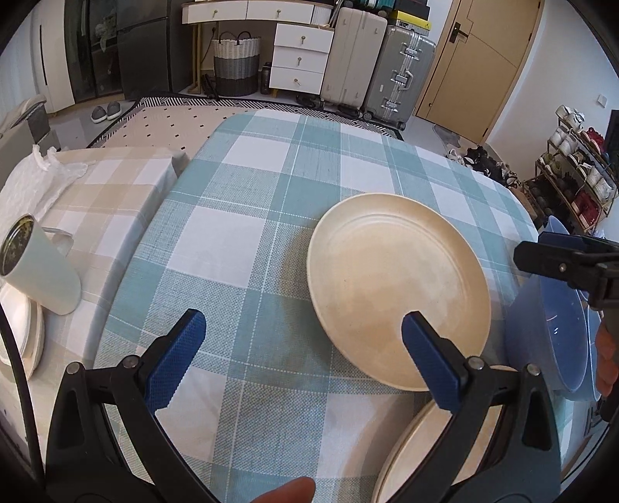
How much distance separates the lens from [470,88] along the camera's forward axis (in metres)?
1.604

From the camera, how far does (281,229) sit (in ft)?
0.812

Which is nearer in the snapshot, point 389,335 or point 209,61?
point 389,335

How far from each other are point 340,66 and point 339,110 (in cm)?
37.8

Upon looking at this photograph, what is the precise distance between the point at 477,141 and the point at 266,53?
8.144 feet

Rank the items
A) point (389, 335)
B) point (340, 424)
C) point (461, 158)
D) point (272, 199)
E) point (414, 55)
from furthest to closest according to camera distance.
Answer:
point (461, 158), point (414, 55), point (272, 199), point (389, 335), point (340, 424)

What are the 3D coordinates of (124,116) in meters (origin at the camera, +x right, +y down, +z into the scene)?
(-1.440, -1.018, 1.316)

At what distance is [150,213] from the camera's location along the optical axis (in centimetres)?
37.6

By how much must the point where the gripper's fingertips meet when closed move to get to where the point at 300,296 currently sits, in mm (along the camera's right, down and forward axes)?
(-1, 13, 77)

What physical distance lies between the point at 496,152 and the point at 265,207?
9.916 feet

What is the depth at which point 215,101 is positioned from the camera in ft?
5.034

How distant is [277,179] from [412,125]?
2.201 m

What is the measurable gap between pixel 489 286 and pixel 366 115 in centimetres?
175.3

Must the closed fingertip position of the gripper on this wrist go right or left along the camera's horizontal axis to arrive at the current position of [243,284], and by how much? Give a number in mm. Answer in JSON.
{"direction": "left", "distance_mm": 52}

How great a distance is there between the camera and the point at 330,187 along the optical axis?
0.303m

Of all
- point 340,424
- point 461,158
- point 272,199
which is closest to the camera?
point 340,424

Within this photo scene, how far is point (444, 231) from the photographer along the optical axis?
26.1cm

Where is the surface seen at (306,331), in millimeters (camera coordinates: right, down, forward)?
(4, 75, 189)

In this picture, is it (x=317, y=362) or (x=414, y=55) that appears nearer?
(x=317, y=362)

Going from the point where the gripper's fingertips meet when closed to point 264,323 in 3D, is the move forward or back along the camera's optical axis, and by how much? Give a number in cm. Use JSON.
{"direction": "forward", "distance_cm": 5.6}

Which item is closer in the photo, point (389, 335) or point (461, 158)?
point (389, 335)

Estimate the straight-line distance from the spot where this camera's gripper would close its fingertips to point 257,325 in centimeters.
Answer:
7.3

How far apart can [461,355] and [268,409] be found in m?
0.143

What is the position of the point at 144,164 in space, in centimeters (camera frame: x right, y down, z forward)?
(-33.8, -16.5, 40.8)

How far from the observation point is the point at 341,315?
0.200 metres

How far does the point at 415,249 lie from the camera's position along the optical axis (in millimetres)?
258

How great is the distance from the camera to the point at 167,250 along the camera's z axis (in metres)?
0.208
